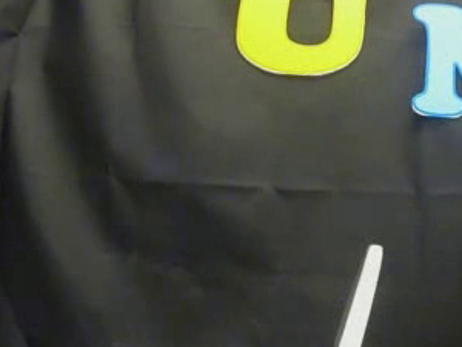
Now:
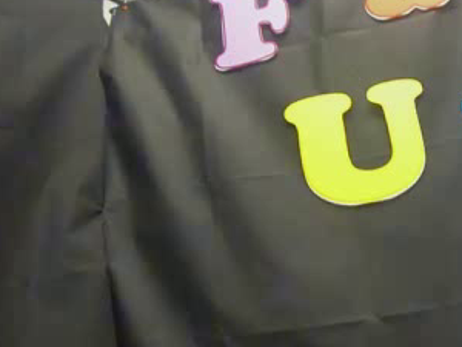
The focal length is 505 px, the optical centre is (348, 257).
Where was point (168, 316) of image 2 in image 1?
[55, 157]
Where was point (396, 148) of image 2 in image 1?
[336, 31]
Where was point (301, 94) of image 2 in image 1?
out of view
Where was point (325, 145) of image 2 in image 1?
[266, 12]
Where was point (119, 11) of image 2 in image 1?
out of view
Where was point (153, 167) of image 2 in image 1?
[84, 3]
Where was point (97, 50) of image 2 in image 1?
out of view
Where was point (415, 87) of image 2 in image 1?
out of view
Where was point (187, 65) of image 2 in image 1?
out of view
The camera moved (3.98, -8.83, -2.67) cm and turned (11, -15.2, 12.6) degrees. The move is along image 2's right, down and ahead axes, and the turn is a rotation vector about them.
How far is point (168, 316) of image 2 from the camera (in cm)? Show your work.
In image 1: (55, 157)
Lens distortion: too large to triangulate
Depth ≈ 105.4 cm
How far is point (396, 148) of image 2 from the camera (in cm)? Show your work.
In image 1: (336, 31)
Lens distortion: too large to triangulate
Depth ≈ 109.9 cm
